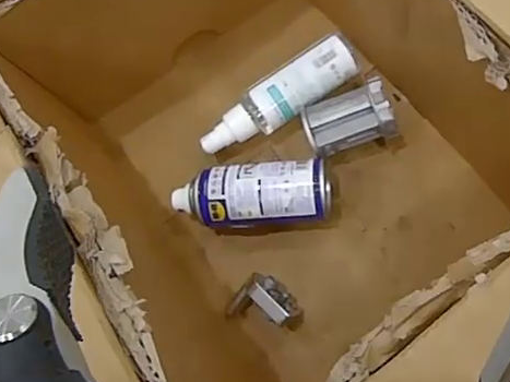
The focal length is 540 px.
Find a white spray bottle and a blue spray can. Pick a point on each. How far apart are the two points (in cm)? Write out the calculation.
White spray bottle: at (289, 90), depth: about 40.5 cm
Blue spray can: at (262, 194), depth: about 37.0 cm
Offset across the image: about 7.6 cm
Depth offset = 40.5 - 37.0 = 3.5 cm
Straight-line distance = sqrt(offset across the image^2 + depth offset^2) = sqrt(7.6^2 + 3.5^2) = 8.4 cm
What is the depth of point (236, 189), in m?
0.373
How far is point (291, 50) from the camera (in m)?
0.462
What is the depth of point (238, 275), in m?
0.390
